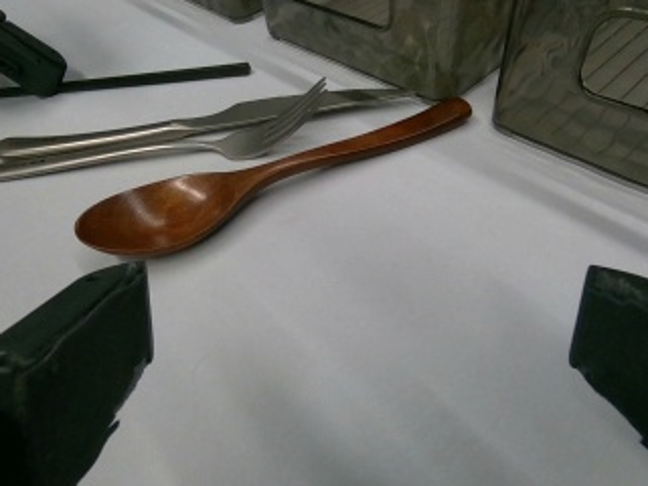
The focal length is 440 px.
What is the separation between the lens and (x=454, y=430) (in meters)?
0.124

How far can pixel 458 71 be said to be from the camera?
0.702ft

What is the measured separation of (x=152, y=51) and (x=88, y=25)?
9.8cm

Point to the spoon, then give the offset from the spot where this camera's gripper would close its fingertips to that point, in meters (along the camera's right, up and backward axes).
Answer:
[221, 199], offset (-0.050, 0.025, -0.072)

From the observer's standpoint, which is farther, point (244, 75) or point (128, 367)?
point (244, 75)

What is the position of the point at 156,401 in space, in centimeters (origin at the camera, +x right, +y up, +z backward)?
(-5.4, -5.1, -14.1)

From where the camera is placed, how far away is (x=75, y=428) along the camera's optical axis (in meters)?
0.060

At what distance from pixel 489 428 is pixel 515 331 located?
0.033 meters

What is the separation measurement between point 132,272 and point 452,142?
0.166 metres

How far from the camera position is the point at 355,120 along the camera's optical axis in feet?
0.732

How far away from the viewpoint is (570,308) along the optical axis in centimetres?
14.2

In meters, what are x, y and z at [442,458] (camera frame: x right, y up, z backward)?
(0.032, -0.059, -0.120)

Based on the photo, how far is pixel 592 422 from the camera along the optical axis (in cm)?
12.0

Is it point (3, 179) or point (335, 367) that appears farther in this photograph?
point (3, 179)

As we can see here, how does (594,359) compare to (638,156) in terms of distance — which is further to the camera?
(638,156)

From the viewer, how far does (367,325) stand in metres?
0.149

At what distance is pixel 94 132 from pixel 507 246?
0.217 metres

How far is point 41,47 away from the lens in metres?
0.271
